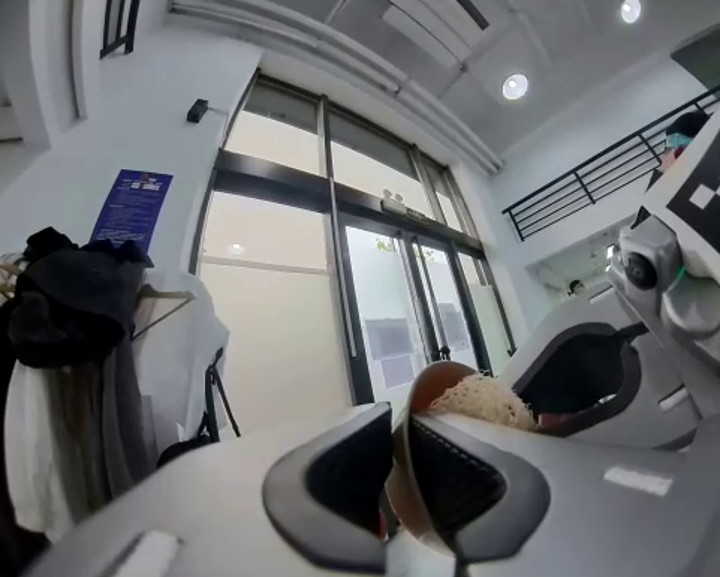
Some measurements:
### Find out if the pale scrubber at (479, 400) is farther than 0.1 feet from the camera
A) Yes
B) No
A

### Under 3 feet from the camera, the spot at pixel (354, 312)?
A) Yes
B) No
B

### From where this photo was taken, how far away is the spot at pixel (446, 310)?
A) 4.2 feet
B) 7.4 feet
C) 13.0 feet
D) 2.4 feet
B

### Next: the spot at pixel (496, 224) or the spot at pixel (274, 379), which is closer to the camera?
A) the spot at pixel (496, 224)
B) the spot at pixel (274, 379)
B

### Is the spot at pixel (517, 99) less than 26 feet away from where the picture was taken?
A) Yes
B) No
A

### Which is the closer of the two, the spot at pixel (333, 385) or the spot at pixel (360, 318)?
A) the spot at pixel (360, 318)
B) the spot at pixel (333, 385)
B

